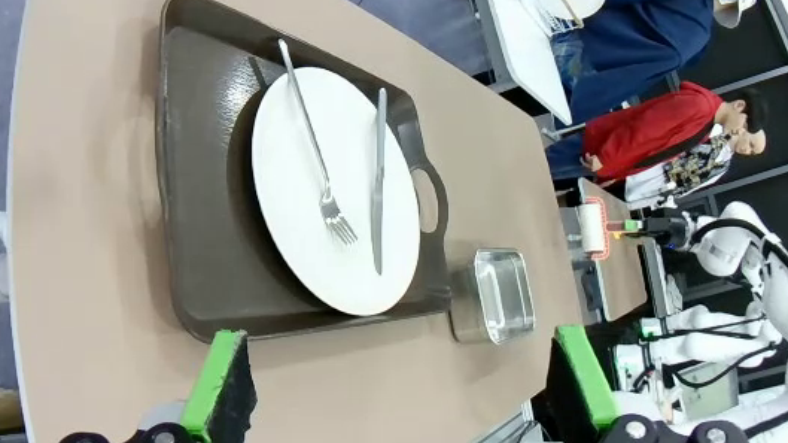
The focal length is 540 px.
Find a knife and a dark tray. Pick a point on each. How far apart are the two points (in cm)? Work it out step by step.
Knife: at (383, 94), depth ≈ 62.6 cm
Dark tray: at (231, 279), depth ≈ 41.0 cm
Difference across the image ≈ 21.6 cm
Depth difference = 62.6 - 41.0 = 21.6 cm
Distance = sqrt(difference across the image^2 + depth difference^2) = sqrt(21.6^2 + 21.6^2) = 30.5 cm
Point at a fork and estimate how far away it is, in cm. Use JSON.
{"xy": [337, 224], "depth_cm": 52.1}
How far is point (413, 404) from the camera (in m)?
0.57
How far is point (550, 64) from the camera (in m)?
1.73
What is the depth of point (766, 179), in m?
4.12
